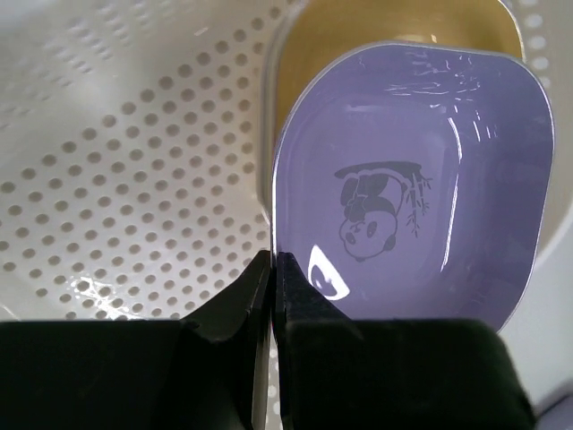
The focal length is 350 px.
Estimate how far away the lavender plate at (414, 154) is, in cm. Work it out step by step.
Actual size ≈ 13.3 cm
Edges: (274, 172), (546, 194)
Apparent size = √((546 − 274)² + (194 − 172)²) = 273 px
Distance = focal length × actual size ÷ apparent size = 350 × 13.3 ÷ 273 = 17.1 cm
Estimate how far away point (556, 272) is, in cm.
38.1
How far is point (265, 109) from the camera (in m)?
0.206
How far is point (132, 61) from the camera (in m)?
0.169
